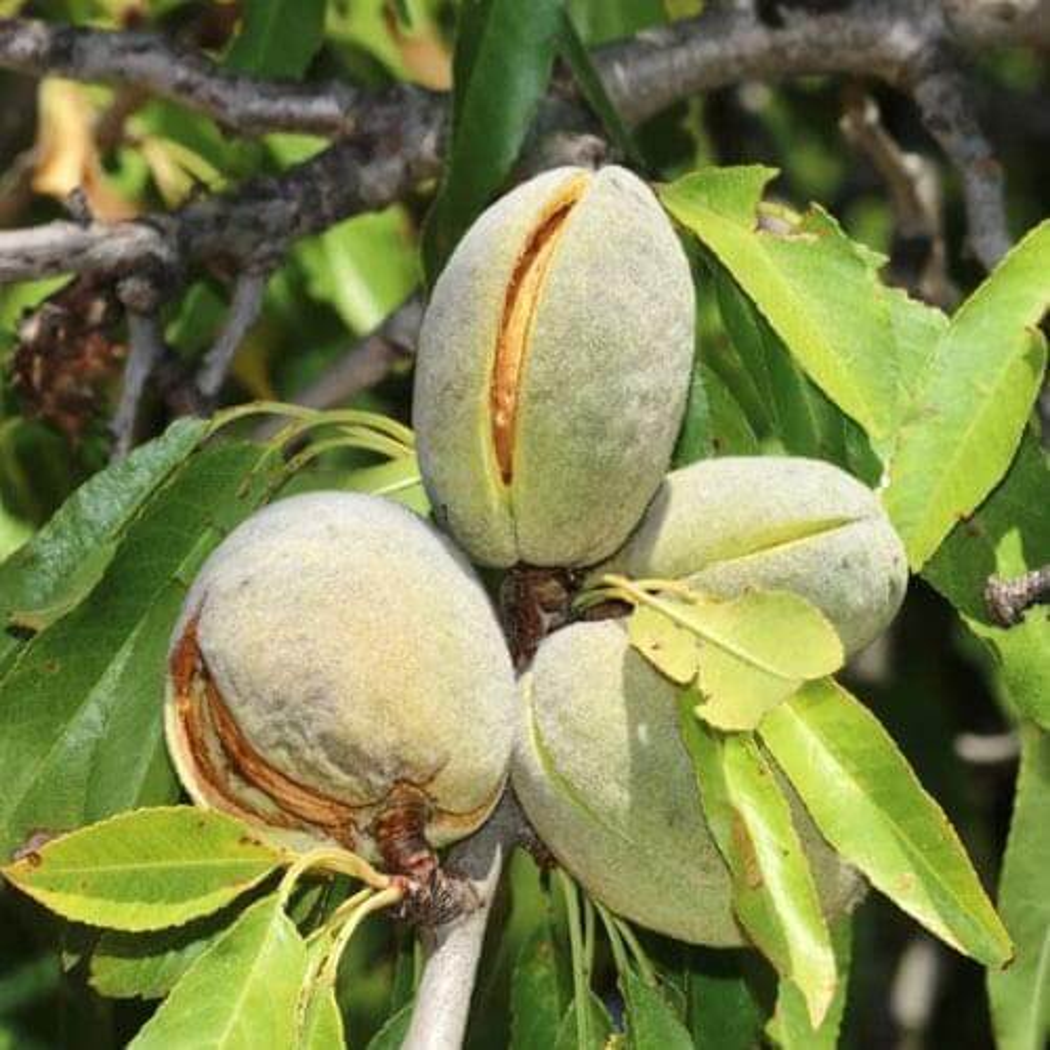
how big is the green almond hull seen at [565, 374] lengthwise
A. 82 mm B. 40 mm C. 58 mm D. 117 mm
B
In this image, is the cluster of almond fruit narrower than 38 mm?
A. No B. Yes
A
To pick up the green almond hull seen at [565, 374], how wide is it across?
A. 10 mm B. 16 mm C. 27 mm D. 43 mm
C
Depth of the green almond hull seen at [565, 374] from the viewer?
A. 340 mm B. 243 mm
A
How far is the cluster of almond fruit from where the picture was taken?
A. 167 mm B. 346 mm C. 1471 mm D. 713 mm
B
